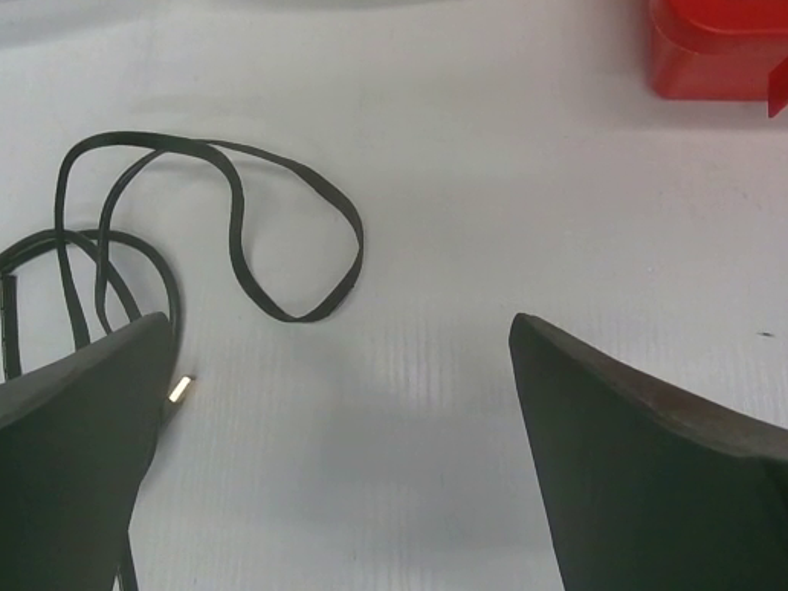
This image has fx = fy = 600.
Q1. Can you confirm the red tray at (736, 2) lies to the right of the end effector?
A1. yes

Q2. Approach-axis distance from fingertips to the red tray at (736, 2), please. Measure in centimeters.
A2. 10

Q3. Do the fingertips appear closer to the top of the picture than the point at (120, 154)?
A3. no

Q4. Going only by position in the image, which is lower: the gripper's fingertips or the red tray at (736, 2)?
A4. the gripper's fingertips

